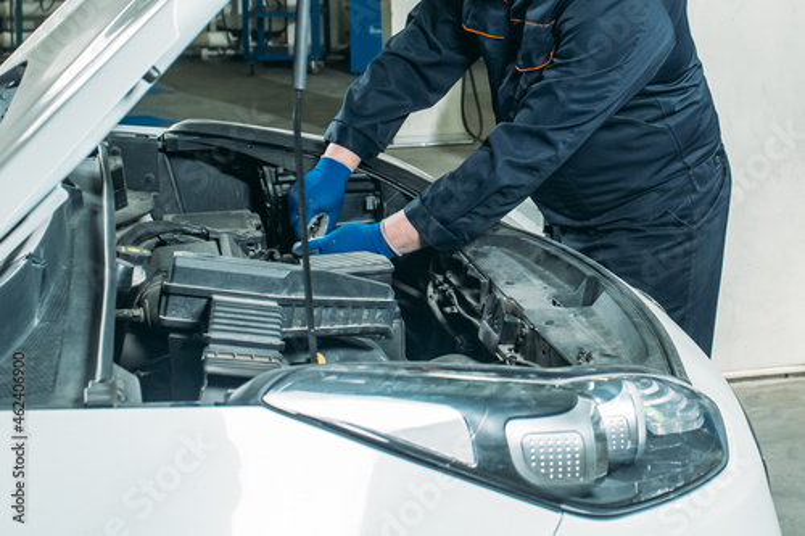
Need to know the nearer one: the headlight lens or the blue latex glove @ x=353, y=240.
headlight lens

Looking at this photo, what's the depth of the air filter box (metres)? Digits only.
2.29

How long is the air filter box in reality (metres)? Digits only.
0.38

